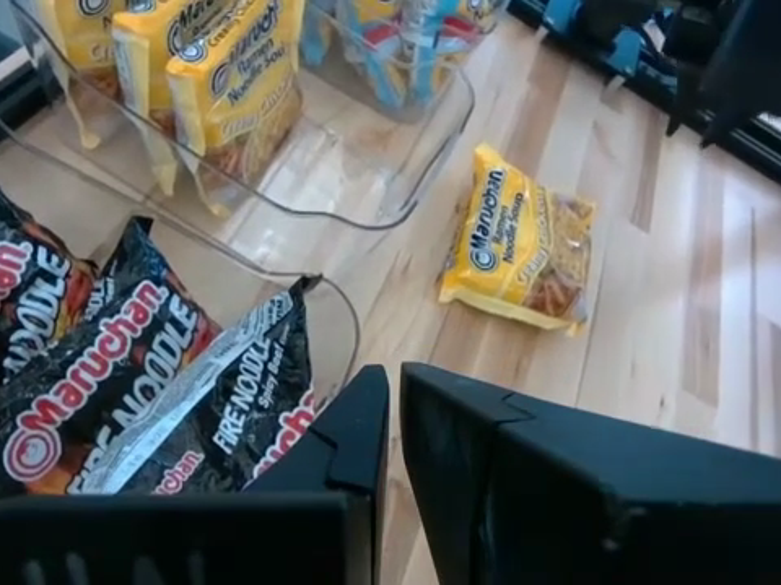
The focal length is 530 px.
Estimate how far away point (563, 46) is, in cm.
63.3
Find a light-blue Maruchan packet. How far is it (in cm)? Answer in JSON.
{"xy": [365, 49], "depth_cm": 44.6}
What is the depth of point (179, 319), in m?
0.254
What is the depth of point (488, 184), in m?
0.432
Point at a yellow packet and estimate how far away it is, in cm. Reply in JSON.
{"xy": [521, 252], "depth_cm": 41.2}
